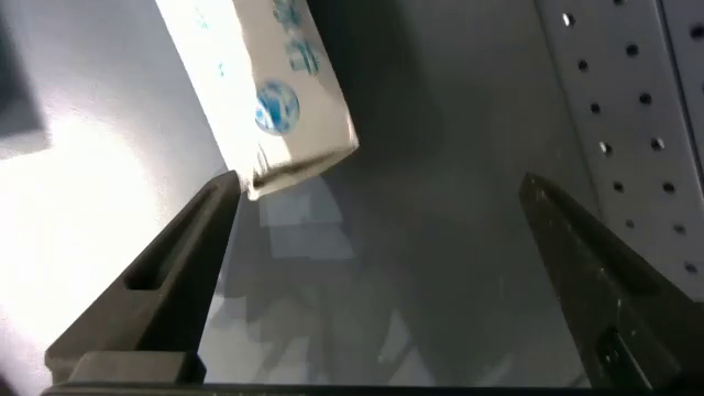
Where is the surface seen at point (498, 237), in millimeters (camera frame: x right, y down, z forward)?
(84, 22, 204)

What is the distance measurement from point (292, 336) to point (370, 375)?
45 millimetres

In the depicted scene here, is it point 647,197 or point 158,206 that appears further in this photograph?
point 647,197

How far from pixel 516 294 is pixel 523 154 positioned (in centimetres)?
8.1

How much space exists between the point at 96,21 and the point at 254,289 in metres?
0.117

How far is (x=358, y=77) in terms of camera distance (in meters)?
0.168

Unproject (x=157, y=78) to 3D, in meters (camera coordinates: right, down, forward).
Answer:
(-0.073, -0.045, 0.137)

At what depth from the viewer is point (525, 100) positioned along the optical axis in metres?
0.205

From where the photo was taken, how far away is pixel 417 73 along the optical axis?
180 mm

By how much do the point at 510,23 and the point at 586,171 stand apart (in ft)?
0.318

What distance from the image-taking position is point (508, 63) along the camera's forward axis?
20.0 centimetres

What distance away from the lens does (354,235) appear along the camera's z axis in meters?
0.170

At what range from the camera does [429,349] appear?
7.43 inches

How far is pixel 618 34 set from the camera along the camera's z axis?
0.168 m

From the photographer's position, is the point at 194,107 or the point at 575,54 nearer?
the point at 194,107

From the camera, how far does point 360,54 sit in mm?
168

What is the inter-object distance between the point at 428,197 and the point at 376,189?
0.030 meters

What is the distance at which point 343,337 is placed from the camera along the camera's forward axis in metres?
0.170

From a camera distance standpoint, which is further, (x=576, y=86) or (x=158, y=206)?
(x=576, y=86)

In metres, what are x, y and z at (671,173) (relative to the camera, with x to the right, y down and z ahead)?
(0.158, -0.012, 0.177)

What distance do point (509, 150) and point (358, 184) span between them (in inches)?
3.75
